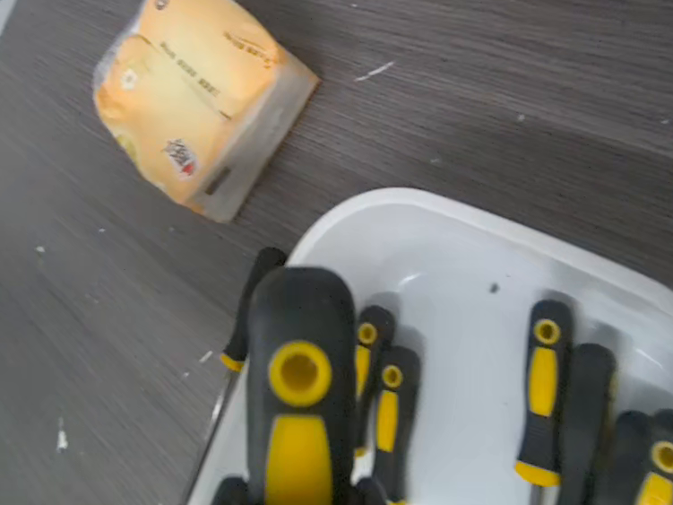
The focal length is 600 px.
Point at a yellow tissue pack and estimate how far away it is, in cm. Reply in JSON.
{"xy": [202, 89], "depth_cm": 33.6}
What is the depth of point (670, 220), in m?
0.227
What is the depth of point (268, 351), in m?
0.082
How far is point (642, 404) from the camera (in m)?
0.213
